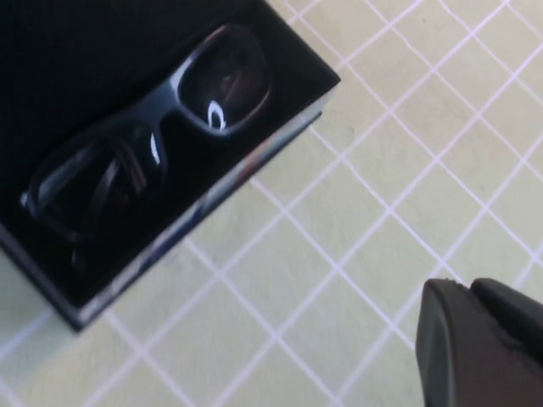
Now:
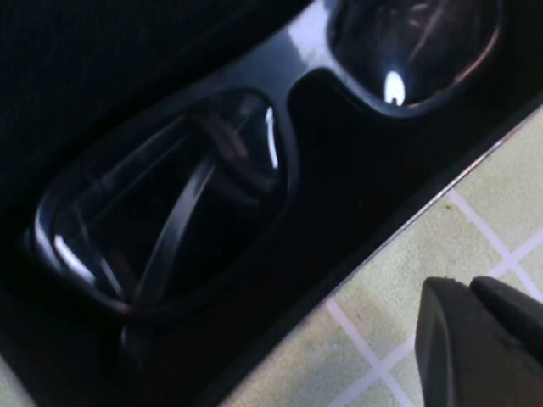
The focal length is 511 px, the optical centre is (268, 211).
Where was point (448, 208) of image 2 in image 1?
[250, 187]
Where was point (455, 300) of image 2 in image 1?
on the gripper
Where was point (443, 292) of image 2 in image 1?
on the gripper
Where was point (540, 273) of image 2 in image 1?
[304, 215]
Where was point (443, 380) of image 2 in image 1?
on the gripper
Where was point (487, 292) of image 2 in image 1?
on the gripper
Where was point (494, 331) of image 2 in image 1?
on the gripper
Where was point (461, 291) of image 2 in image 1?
on the gripper
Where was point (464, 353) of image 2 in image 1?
on the gripper
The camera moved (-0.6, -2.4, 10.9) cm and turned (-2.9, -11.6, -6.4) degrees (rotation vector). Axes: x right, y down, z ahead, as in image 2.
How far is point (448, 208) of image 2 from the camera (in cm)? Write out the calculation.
In image 1: (250, 187)
Lens distortion: small
Corrected for the turn = (250, 187) rotated by (2.9, 11.6, 6.4) degrees = (359, 164)
Parallax in x = 359 − 448 = -89 px
Pixels from centre = 359 − 268 = 91 px
Depth = (focal length × move right − pixels from centre × move ahead) / parallax = (511 × (-0.6) − 91 × 10.9) / (-89) = (-306.6 − 991.9) / (-89) = -1298.5 / (-89) = 14.6 cm
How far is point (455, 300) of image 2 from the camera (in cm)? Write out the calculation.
In image 1: it moves with the camera, so can't triangulate
Estimated depth ≈ 9.8 cm
